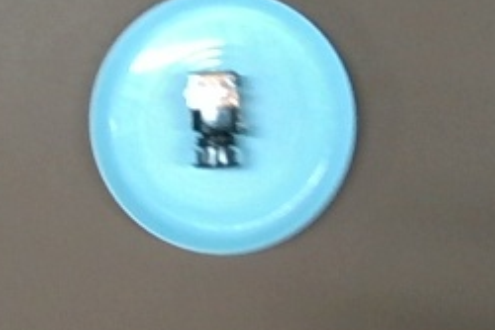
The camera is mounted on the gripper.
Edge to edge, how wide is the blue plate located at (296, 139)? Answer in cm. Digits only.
18.7

